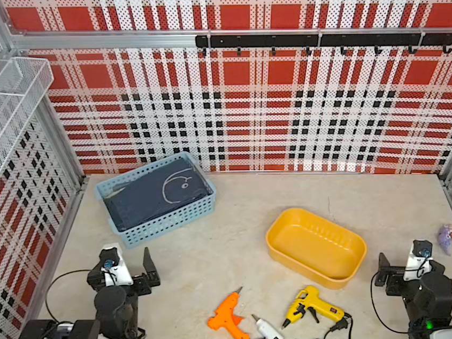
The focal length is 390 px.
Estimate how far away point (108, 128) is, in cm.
115.4
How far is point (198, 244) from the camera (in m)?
1.070
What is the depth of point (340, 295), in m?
0.980
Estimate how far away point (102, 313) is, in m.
0.680
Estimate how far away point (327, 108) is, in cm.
111.1
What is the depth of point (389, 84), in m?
1.046
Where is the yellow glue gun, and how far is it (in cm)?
(305, 300), 93.5 cm
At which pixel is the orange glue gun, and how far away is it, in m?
(226, 316), 0.924 m
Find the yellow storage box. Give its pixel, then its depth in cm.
(311, 245), 106.9 cm
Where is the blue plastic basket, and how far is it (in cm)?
(144, 202), 106.7 cm
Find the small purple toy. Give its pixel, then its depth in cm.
(447, 233), 106.0 cm
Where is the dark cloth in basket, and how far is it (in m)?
(154, 196), 1.116 m
